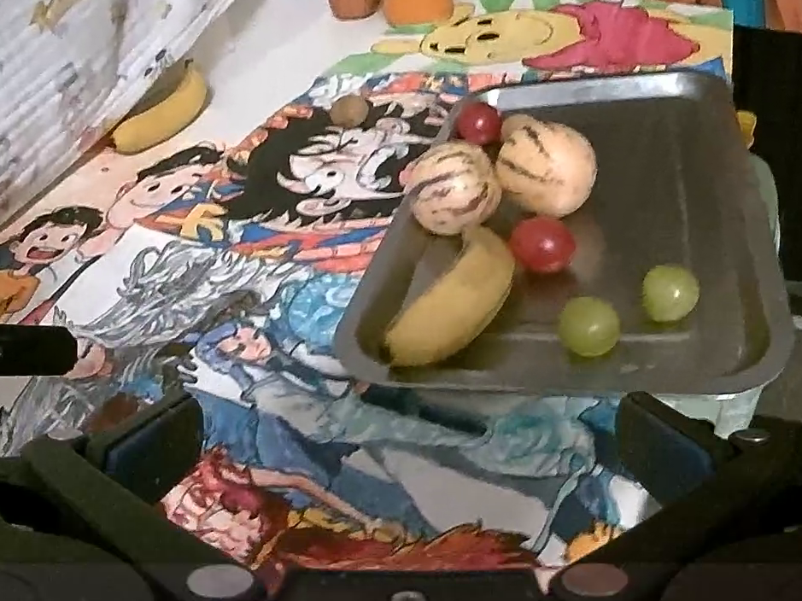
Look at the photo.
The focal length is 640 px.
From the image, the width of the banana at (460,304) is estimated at 30 mm.
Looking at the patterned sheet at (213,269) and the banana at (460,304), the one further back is the patterned sheet.
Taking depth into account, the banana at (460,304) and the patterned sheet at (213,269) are 171 mm apart.
